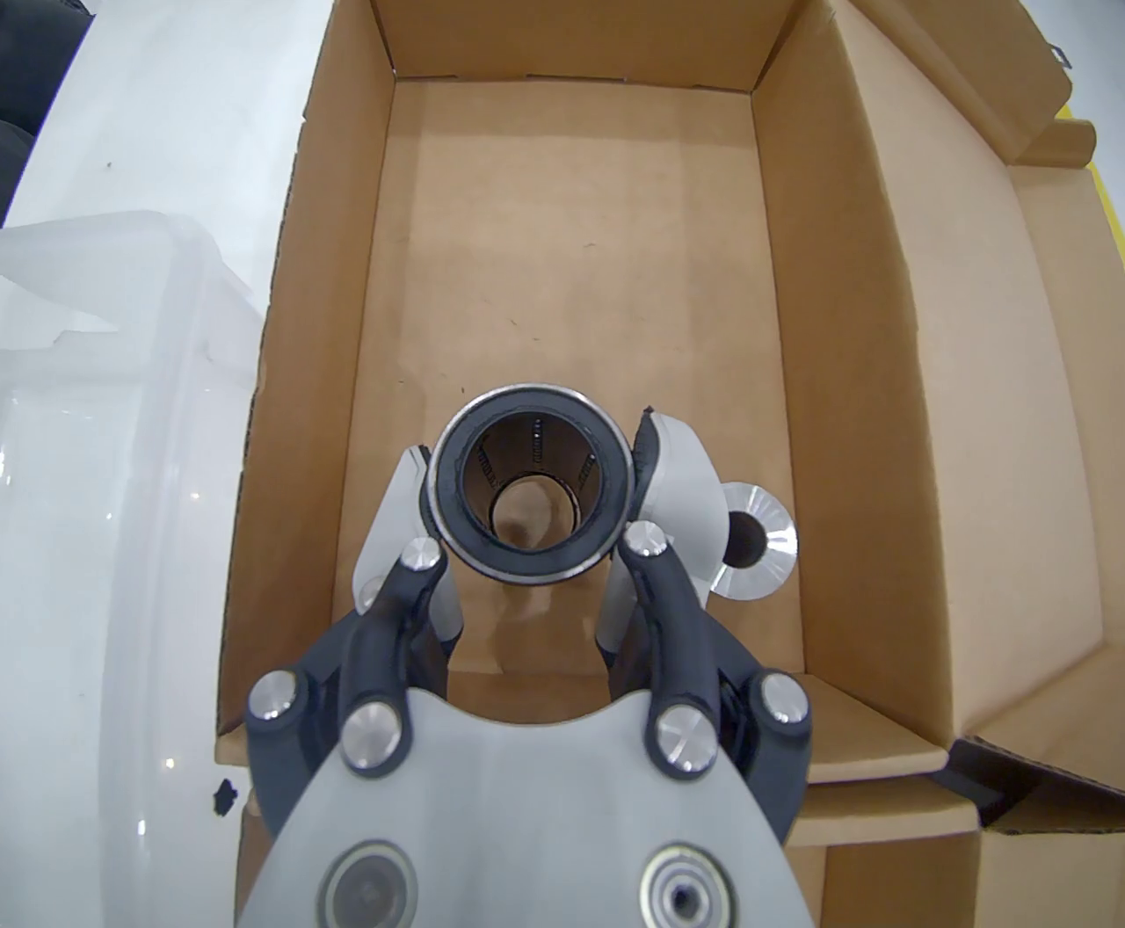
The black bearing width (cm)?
5.1 centimeters
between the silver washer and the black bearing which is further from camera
the silver washer
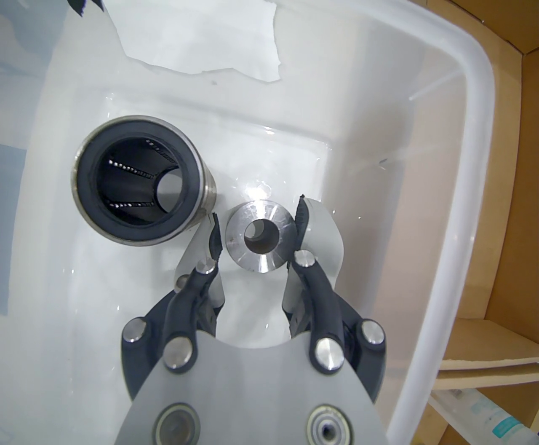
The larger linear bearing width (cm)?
5.1 centimeters
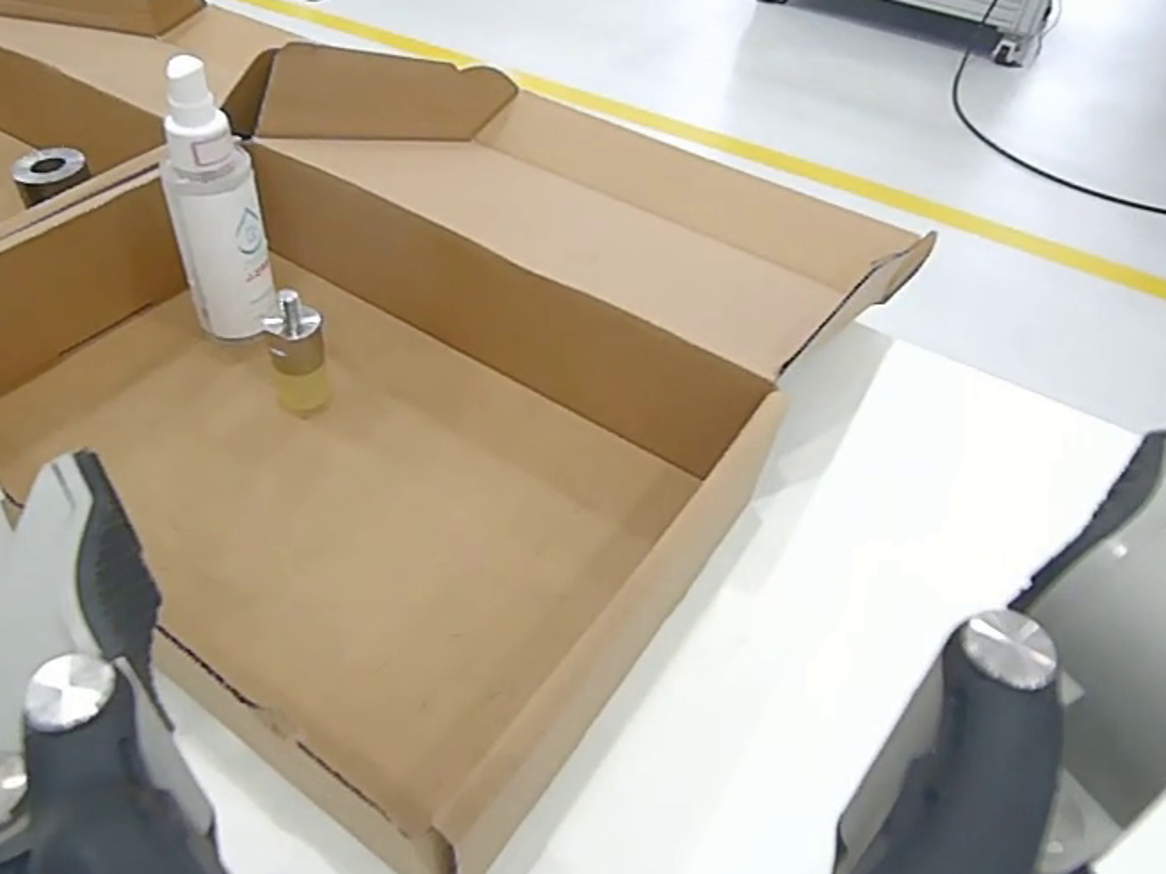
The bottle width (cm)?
4.0 centimeters
